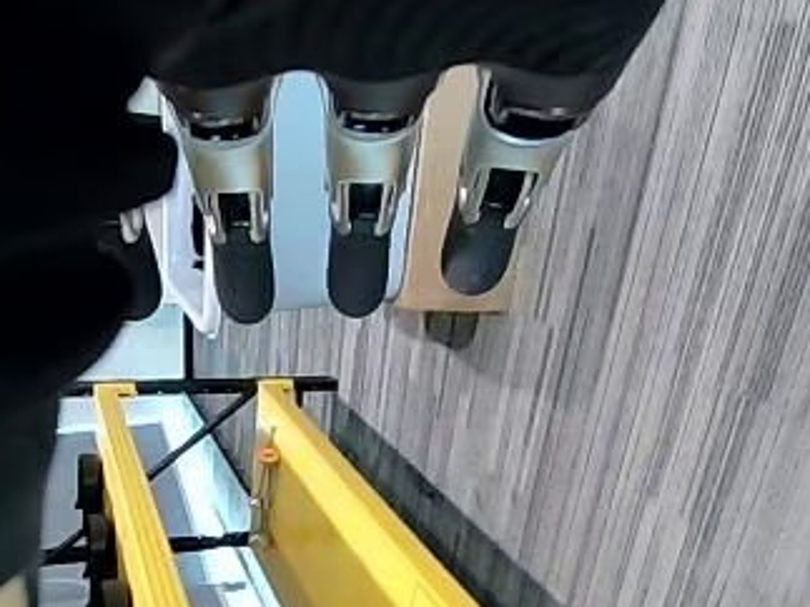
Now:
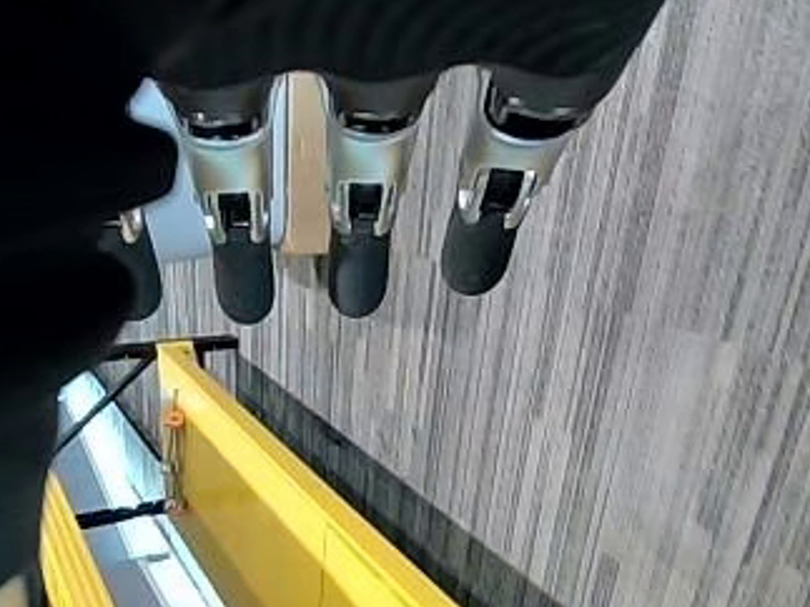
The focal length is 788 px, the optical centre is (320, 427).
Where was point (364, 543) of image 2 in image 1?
[456, 606]
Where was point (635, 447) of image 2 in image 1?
[760, 542]
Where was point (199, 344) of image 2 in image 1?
[299, 384]
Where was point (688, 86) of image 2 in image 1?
out of view
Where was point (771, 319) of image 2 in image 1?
out of view
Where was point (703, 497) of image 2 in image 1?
out of view
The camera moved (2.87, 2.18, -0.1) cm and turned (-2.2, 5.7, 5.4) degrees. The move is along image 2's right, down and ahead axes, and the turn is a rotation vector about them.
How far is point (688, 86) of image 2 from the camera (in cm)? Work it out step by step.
In image 1: out of view, so can't triangulate
Depth by eye ≈ 64.3 cm
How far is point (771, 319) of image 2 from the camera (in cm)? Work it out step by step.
In image 1: out of view, so can't triangulate
Depth by eye ≈ 61.9 cm
